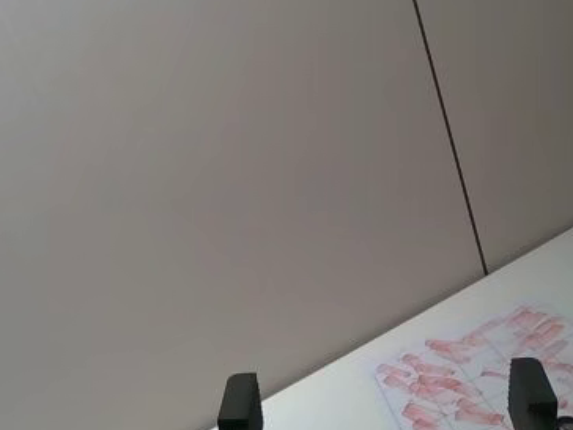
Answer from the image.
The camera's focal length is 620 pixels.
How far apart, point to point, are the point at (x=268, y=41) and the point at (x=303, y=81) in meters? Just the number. 0.050
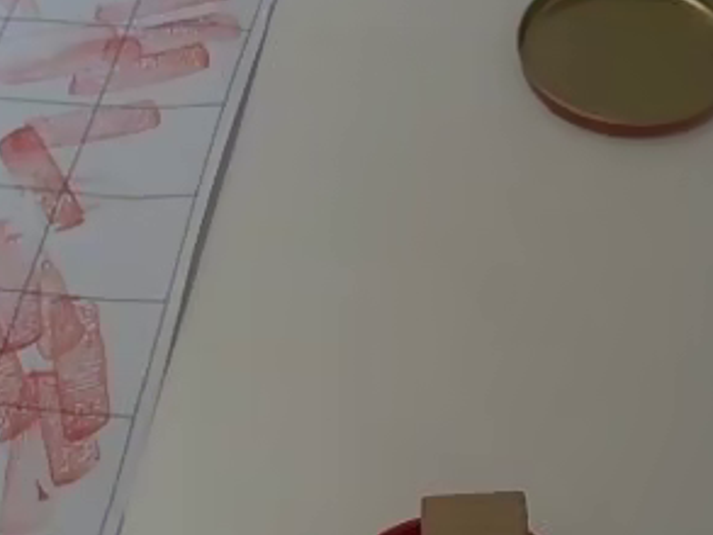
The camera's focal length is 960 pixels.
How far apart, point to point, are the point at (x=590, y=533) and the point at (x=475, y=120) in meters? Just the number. 0.122
